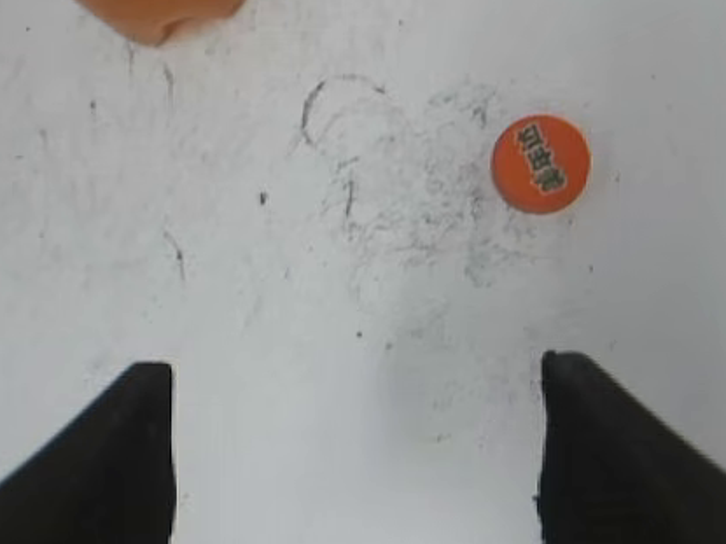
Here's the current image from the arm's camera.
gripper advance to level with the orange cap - 13.9 centimetres
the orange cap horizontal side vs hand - right
